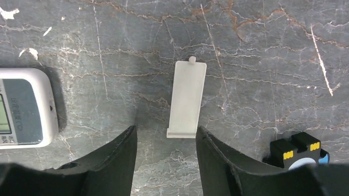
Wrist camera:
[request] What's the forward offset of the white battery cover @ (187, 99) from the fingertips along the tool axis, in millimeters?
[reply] 19 mm
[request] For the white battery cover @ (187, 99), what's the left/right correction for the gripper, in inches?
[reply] right 0.6 in
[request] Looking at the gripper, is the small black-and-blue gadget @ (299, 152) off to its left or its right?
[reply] right
